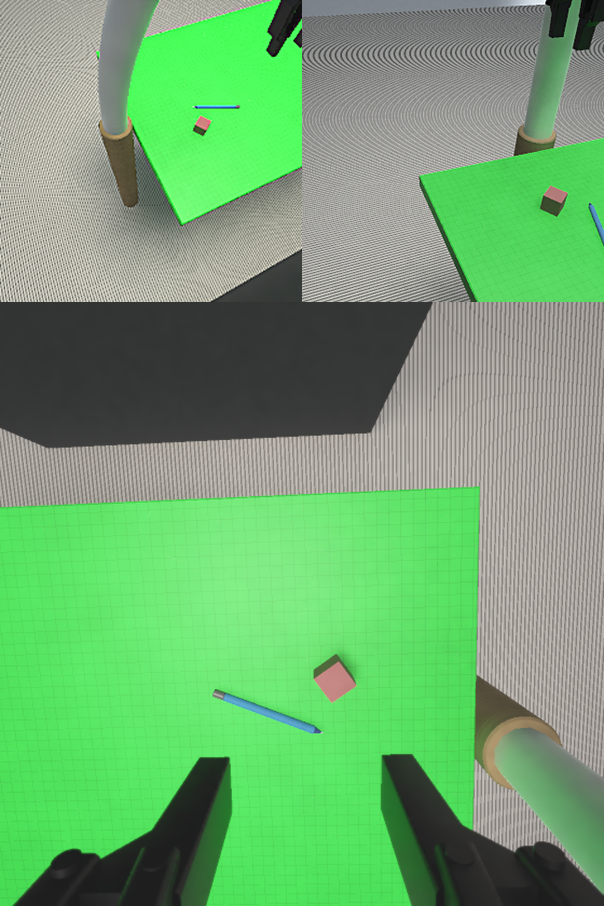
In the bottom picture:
[INFO] the cube left-right offset relative to the gripper: right: 3.3 centimeters
[INFO] tool tip to the pen: 33.4 centimeters
[INFO] fingertips to the cube along approach axis: 28.5 centimeters
